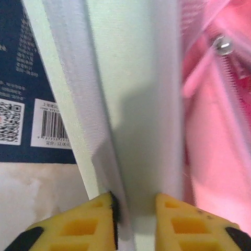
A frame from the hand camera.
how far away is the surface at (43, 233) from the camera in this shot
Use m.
0.062 m
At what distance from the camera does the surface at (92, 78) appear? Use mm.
78 mm
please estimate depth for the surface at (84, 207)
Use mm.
78 mm
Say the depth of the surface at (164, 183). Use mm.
94 mm
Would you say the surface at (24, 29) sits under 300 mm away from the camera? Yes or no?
Yes
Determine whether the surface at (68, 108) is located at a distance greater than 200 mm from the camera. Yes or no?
No
